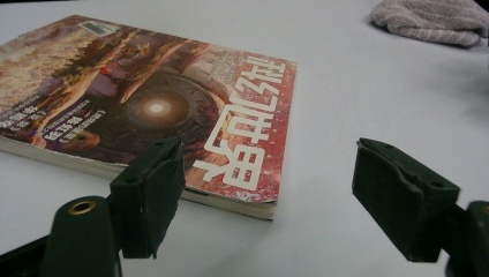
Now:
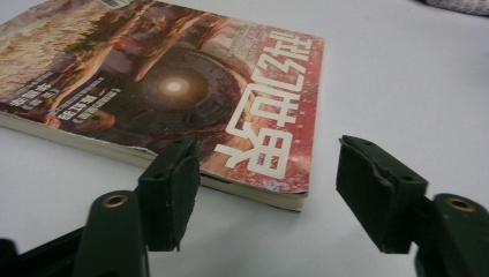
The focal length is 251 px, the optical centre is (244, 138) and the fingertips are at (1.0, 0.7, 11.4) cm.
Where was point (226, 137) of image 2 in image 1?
[204, 154]
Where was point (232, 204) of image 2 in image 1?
[208, 215]
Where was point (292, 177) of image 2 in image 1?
[263, 188]
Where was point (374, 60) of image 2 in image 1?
[342, 82]
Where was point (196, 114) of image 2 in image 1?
[177, 133]
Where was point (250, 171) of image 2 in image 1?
[225, 184]
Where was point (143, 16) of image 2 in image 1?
[128, 43]
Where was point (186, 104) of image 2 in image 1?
[167, 124]
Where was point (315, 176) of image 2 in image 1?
[285, 187]
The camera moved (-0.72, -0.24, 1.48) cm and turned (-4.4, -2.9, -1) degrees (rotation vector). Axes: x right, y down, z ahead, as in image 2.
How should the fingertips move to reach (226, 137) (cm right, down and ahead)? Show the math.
Match in image 1: (204, 154)
Lens distortion: small
Without the rotation = (204, 154) rotated by (4.4, 2.9, 1) degrees = (217, 134)
Parallax in x = 217 - 226 = -9 px, too small to triangulate
Depth by eye ≈ 15.3 cm
Right of the camera = (x - centre x) * depth / focal length = (226 - 244) * 15.3 / 251 = -1.1 cm
Down from the camera = (y - centre y) * depth / focal length = (137 - 138) * 15.3 / 251 = -0.1 cm
From the fingertips = (right, down, depth) - fingertips = (-1.1, -0.1, 15.3) - (1.0, 0.7, 11.4) = (-2.1, -0.8, 3.9) cm
If I closed now, would that point be between the fingertips? no
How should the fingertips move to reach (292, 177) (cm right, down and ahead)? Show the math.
Match in image 1: (263, 188)
Lens distortion: small
Without the rotation = (263, 188) rotated by (4.4, 2.9, 1) degrees = (275, 169)
Parallax in x = 275 - 292 = -17 px
Pixels from centre = 275 - 244 = 31 px
Depth = (focal length * move right - pixels from centre * move ahead) / parallax = (251 * (-0.72) - 31 * 1.48) / (-17) = (-180.72 - 45.88) / (-17) = -226.6 / (-17) = 13.3 cm
Right of the camera = (x - centre x) * depth / focal length = (292 - 244) * 13.3 / 251 = 2.5 cm
Down from the camera = (y - centre y) * depth / focal length = (177 - 138) * 13.3 / 251 = 2.1 cm
From the fingertips = (right, down, depth) - fingertips = (2.5, 2.1, 13.3) - (1.0, 0.7, 11.4) = (1.5, 1.4, 1.9) cm
If I closed now, would that point be between the fingertips? no
